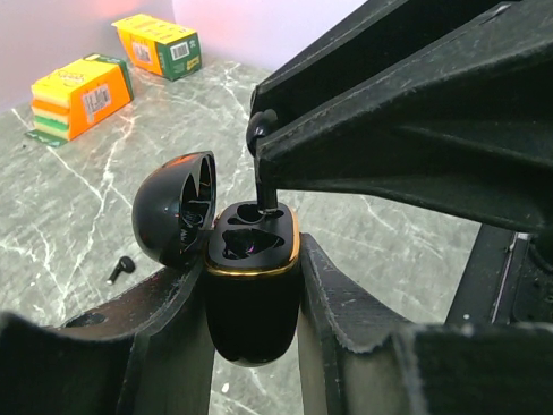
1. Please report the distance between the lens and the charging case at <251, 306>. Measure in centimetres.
11.3 centimetres
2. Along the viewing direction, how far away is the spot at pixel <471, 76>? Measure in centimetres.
8.5 centimetres
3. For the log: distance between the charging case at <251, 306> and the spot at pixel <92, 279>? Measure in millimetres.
379 millimetres
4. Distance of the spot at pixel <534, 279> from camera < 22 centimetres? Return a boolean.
false
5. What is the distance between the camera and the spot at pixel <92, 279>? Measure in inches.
17.5 inches
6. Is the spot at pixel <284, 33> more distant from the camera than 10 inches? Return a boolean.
true
